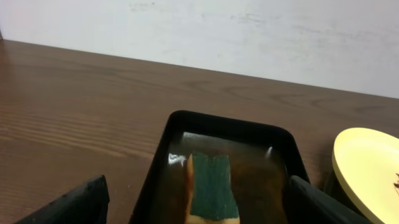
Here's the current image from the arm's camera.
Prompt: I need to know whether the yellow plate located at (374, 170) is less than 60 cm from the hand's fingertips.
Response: yes

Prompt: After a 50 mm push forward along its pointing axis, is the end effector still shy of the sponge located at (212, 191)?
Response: yes

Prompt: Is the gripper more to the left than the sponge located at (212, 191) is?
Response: yes

